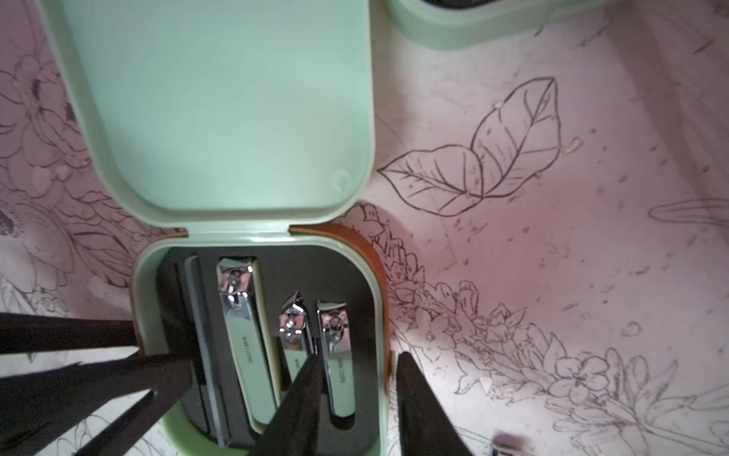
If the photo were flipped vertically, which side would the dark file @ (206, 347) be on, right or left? left
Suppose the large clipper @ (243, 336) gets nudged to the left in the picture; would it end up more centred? no
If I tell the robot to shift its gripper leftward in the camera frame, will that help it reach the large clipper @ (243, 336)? yes
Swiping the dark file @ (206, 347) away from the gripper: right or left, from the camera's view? left
